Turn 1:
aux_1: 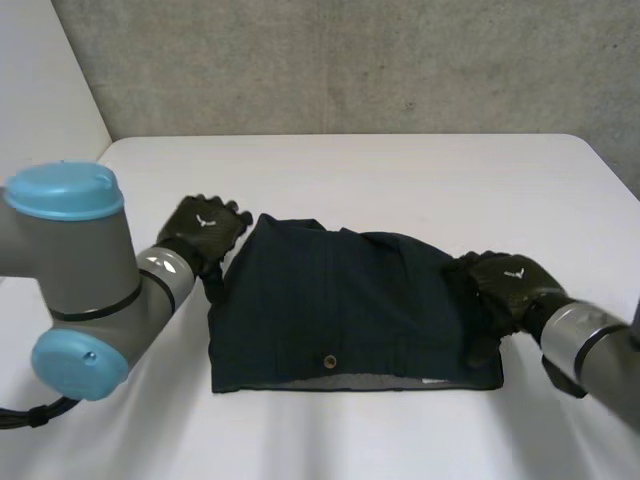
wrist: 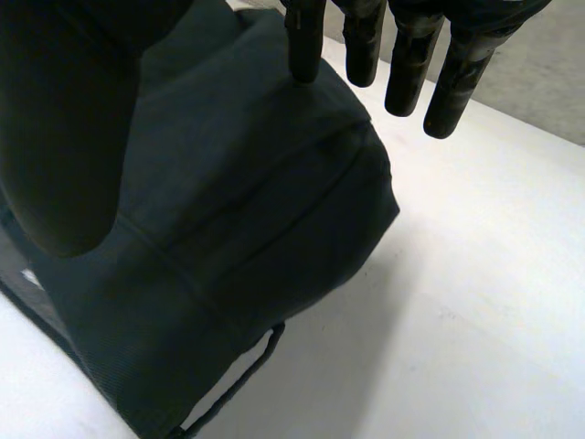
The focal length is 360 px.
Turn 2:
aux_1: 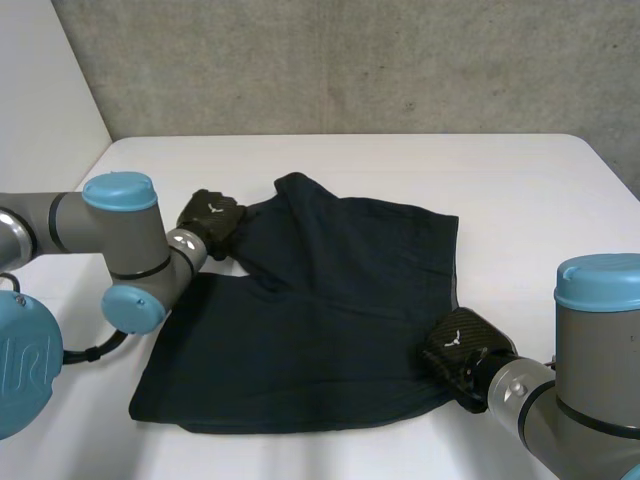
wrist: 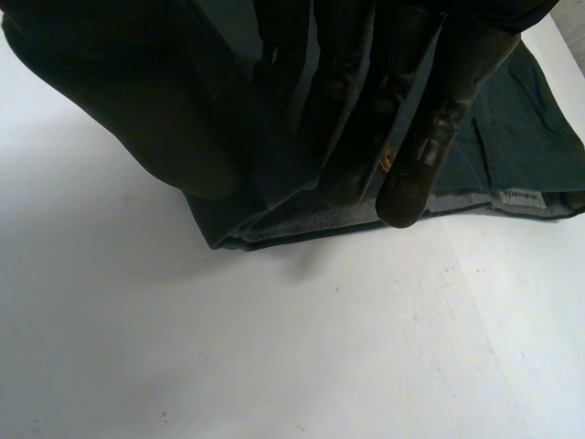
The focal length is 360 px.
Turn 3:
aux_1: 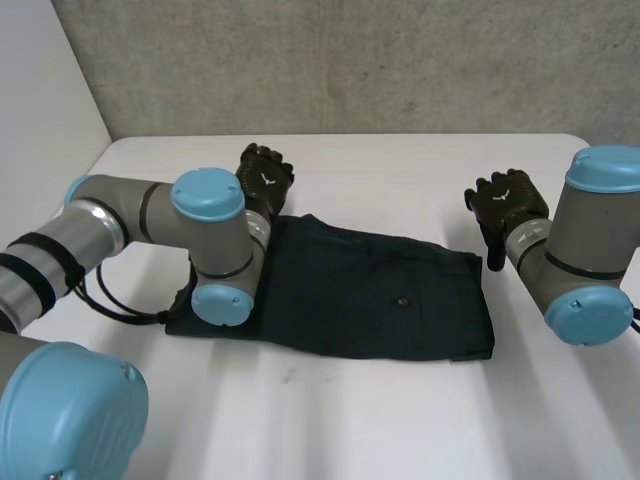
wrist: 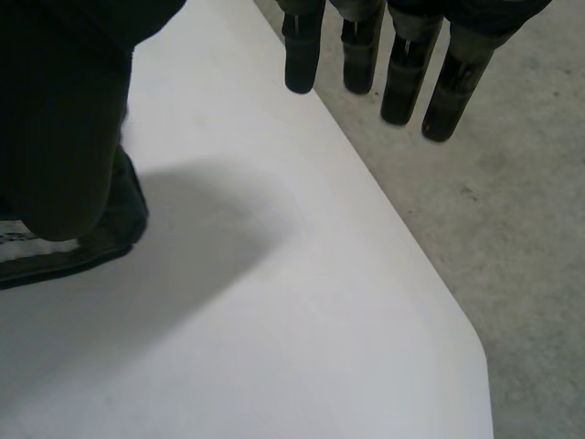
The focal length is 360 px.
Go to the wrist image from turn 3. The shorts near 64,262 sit 0.15 metres from the camera.
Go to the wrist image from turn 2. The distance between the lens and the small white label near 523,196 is 0.28 metres.
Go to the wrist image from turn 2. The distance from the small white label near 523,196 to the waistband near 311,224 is 0.21 metres.
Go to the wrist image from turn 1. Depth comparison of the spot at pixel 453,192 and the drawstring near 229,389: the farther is the spot at pixel 453,192.
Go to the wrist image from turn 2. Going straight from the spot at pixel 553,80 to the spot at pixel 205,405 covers 0.57 metres.
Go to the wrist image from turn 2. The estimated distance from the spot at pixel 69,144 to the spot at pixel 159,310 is 0.07 metres.
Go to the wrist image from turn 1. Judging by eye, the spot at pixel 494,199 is 0.33 metres from the camera.
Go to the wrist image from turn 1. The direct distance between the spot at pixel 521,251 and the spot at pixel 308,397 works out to 0.21 metres.
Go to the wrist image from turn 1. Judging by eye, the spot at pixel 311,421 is 0.14 metres from the camera.
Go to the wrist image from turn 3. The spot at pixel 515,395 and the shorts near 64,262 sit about 0.71 metres from each other.
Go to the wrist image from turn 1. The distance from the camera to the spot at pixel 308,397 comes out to 0.15 metres.
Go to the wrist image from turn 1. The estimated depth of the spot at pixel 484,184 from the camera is 0.35 metres.
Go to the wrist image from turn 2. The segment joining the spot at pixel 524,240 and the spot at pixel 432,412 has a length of 0.17 metres.
